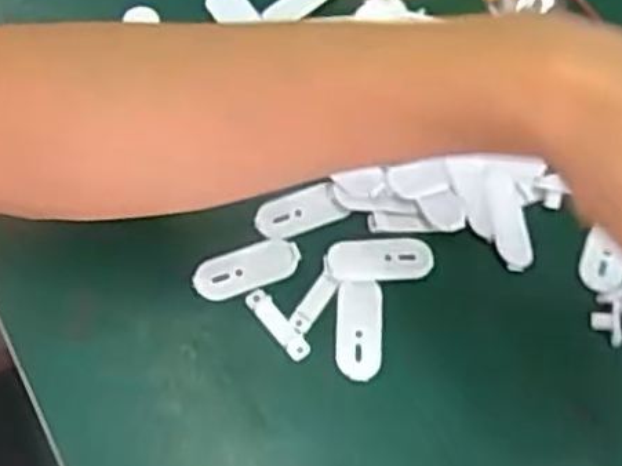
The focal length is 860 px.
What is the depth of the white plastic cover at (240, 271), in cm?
39.5
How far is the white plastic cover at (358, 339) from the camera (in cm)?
38.8
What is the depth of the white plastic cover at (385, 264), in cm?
39.5
